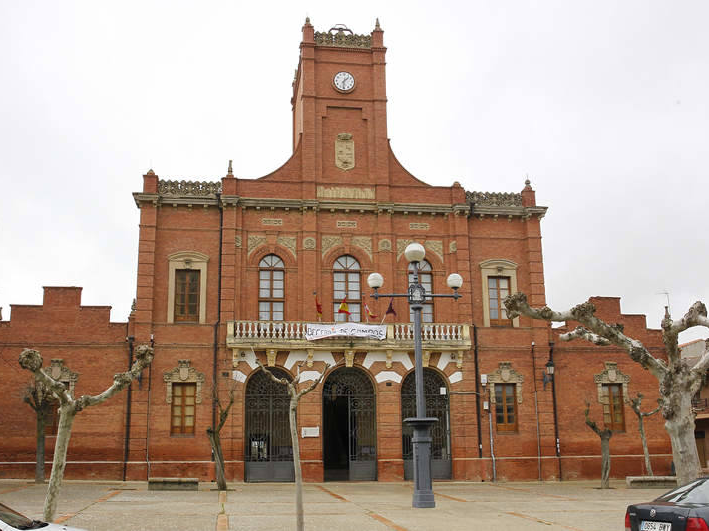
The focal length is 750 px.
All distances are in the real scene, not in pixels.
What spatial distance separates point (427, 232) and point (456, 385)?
6457 millimetres

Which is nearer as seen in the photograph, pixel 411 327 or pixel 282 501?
pixel 282 501

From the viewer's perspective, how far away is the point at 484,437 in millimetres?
29764

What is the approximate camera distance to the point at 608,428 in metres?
29.5

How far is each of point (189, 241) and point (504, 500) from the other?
52.4 ft

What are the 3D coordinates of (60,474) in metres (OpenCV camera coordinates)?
(-4.82, 3.43, 12.18)

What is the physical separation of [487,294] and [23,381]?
1870 cm

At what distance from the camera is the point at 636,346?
46.6 feet

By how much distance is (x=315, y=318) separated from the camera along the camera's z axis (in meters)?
29.9

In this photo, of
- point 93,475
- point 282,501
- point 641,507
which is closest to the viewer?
point 641,507

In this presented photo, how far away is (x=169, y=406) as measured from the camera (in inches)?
1121

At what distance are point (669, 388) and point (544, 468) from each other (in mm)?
17495

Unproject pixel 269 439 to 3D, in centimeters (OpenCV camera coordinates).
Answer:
(-325, 668, 2859)

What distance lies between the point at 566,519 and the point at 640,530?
264 inches

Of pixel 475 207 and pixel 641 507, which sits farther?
pixel 475 207

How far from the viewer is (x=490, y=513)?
17.9 m

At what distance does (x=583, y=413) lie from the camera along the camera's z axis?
3075 cm

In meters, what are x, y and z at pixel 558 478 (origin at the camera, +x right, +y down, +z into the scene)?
(8.13, 8.49, 29.81)

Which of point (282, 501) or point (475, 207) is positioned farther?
point (475, 207)

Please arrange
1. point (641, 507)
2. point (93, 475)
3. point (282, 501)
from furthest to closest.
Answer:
1. point (93, 475)
2. point (282, 501)
3. point (641, 507)

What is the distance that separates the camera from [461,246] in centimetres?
3135

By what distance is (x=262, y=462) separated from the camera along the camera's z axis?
28.2m

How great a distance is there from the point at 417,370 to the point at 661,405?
19.9 feet
